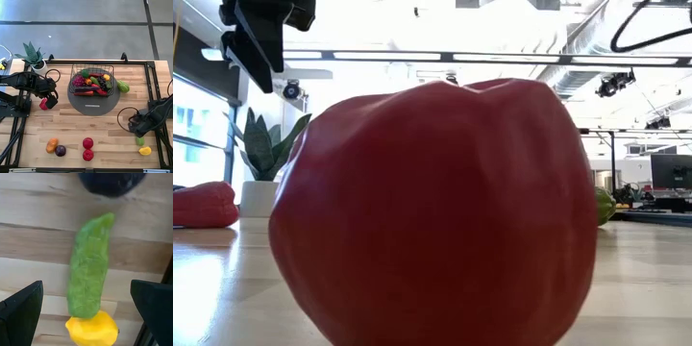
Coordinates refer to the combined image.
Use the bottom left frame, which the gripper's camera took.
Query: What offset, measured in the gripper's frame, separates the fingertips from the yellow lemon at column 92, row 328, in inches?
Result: right: 0.6, down: 3.7 and forward: 2.3
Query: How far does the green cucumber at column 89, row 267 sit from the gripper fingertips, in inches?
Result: 1.9
